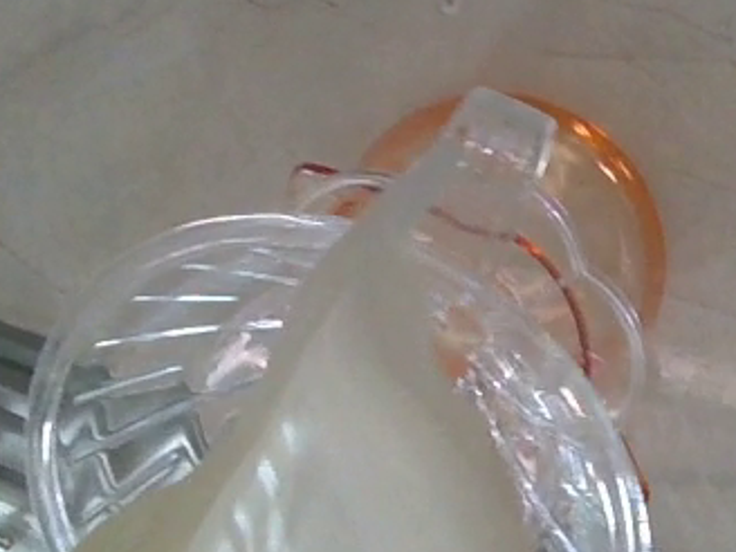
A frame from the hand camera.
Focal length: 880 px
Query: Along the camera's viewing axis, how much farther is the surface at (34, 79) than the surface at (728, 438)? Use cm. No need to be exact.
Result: approximately 4 cm
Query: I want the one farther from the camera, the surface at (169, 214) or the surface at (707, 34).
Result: the surface at (169, 214)
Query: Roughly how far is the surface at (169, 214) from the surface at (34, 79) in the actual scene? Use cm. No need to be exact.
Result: approximately 7 cm
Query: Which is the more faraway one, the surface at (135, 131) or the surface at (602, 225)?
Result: the surface at (135, 131)
